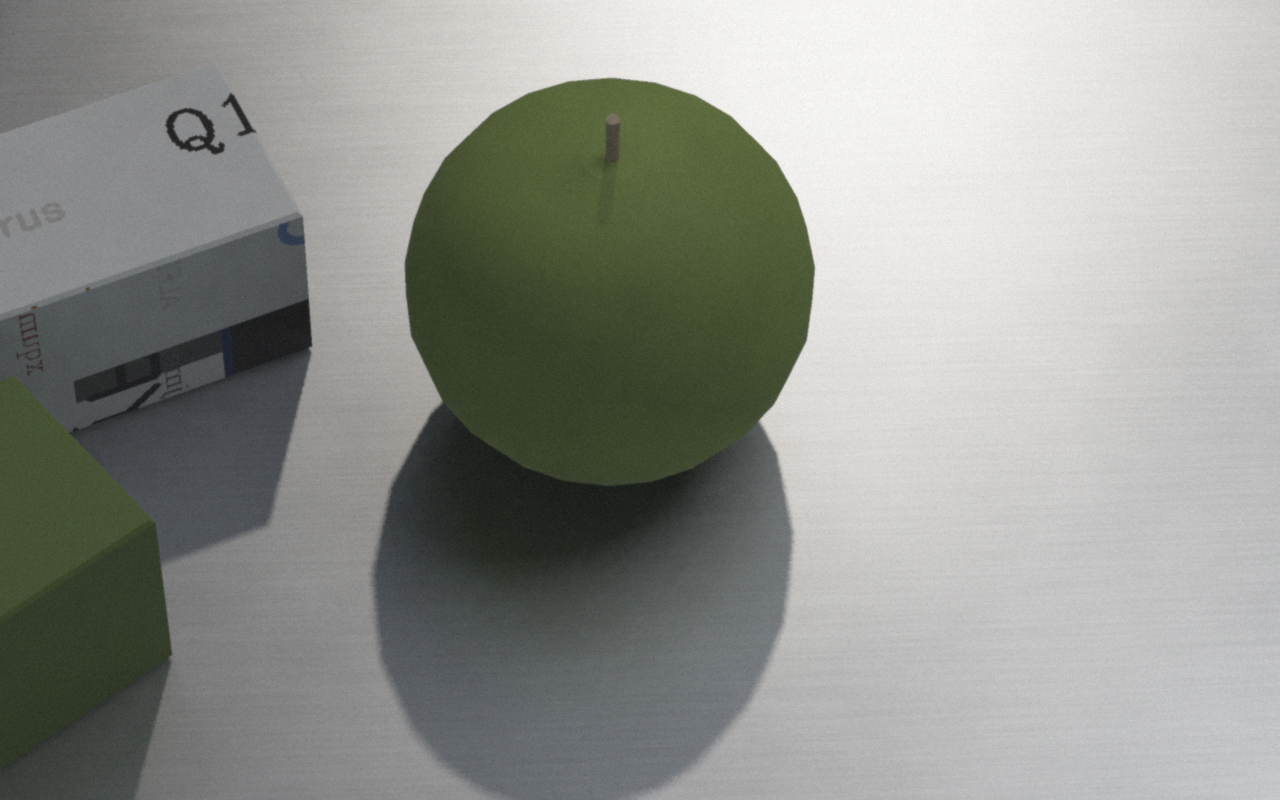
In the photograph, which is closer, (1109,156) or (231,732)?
(231,732)

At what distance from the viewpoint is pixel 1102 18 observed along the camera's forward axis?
85.6cm

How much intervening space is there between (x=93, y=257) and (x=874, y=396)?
0.15 meters

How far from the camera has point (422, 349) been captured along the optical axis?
75.7 cm

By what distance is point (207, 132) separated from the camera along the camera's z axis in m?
0.78

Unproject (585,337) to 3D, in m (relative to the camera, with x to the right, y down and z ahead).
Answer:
(-0.010, -0.011, 0.730)

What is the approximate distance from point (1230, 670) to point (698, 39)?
182 mm

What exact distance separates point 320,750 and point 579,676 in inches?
1.94

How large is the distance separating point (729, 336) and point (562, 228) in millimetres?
36

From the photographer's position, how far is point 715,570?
0.77 m

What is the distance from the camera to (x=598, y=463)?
2.455 ft

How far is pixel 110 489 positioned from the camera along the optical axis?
0.72m

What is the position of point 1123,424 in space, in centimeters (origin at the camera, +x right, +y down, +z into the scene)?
(9.2, 0.5, 79.1)

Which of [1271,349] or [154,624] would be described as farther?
[1271,349]

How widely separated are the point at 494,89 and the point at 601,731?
0.16 metres

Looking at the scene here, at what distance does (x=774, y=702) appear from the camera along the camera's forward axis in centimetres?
75.1

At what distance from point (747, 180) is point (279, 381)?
0.11m

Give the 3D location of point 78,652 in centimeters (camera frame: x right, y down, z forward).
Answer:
(-9.9, 4.5, 73.1)

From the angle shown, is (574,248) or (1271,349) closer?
(574,248)

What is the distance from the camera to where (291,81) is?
84.1 centimetres

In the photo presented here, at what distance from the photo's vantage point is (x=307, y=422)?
31.03 inches
